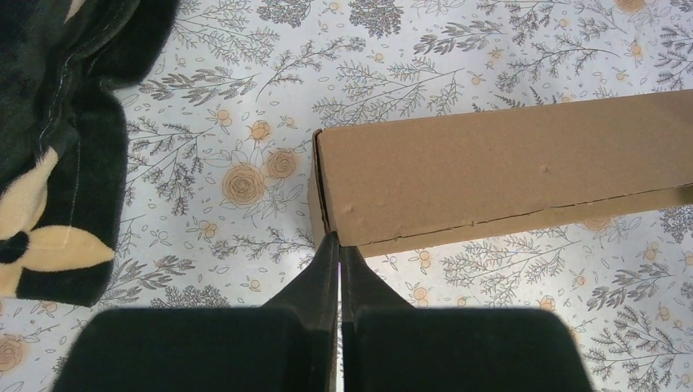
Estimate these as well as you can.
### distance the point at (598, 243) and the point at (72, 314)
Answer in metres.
Roughly 0.512 m

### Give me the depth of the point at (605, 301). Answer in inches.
Roughly 14.2 in

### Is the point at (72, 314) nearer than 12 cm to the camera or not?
No

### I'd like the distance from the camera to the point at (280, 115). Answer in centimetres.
Roughly 34.6 cm

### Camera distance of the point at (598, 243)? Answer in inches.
Roughly 14.5 in

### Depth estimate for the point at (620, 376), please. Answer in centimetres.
Roughly 35.3 cm

